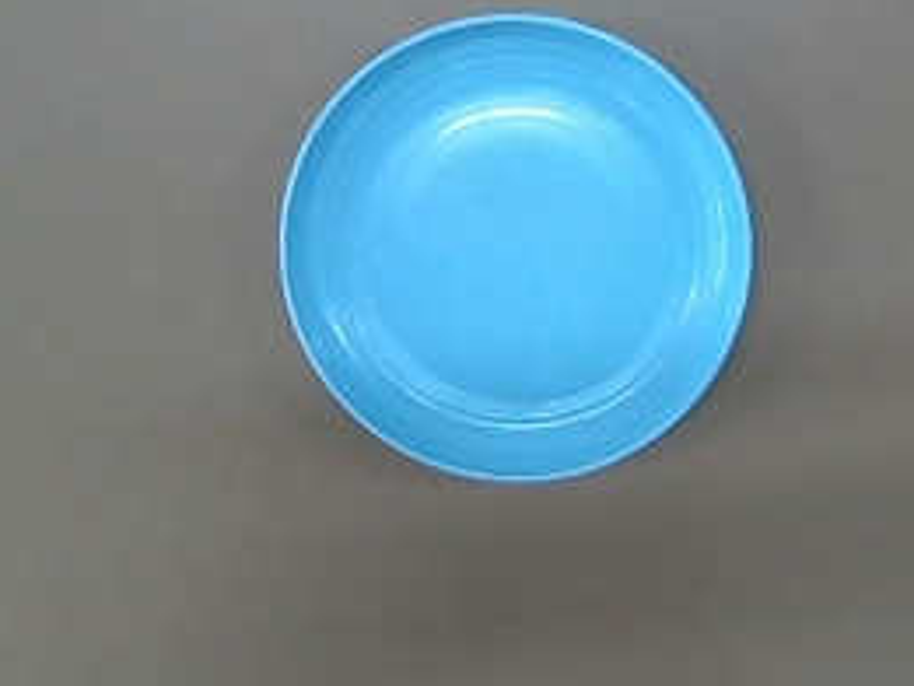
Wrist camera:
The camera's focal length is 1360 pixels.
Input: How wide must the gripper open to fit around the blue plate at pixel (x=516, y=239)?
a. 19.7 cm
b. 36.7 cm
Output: a
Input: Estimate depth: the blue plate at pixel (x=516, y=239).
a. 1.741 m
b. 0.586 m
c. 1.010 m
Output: b
